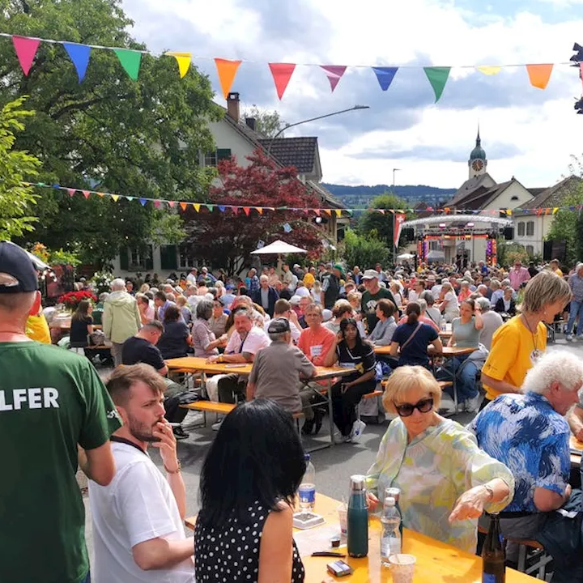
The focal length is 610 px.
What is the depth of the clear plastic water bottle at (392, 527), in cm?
254.9
